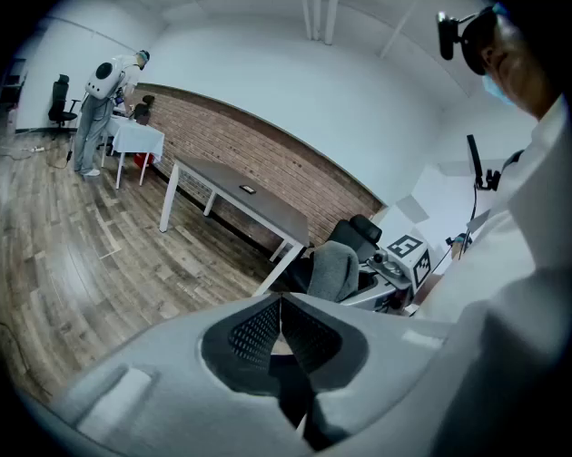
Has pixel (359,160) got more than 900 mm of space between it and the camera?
yes

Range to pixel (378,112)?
It's 113.1 cm away.

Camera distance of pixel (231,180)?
Approximately 110.9 cm.

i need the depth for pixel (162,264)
I'd say 90.0 cm.

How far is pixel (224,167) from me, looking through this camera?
Close to 140.7 cm.

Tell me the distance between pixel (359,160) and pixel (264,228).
Just about 144.1 cm.

